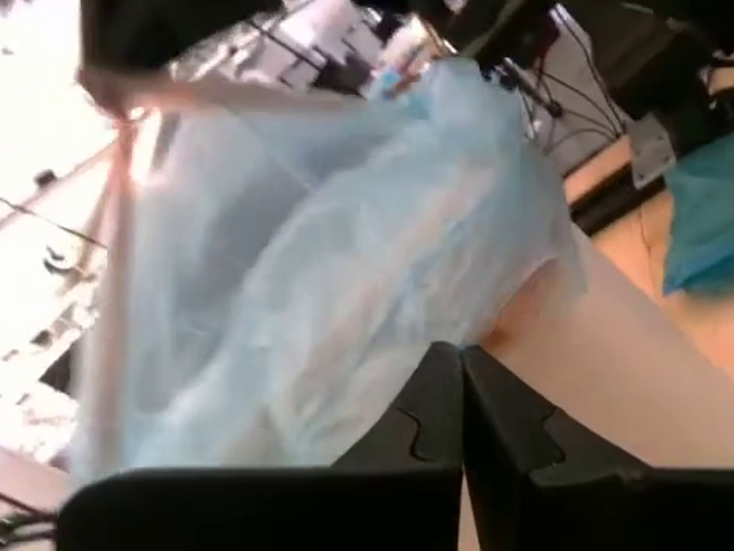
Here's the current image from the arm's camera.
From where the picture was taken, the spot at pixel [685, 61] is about 44.1 cm away.
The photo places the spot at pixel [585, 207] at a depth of 63.2 cm.
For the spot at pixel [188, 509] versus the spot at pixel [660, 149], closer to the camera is the spot at pixel [188, 509].
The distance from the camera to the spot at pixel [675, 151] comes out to 50.8 cm.
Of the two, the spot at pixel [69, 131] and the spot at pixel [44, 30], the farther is the spot at pixel [69, 131].
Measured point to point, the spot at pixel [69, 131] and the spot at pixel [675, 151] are 424.6 cm apart.
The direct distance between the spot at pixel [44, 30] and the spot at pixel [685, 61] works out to 384.3 cm.
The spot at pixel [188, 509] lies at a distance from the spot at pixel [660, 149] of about 63.5 cm.
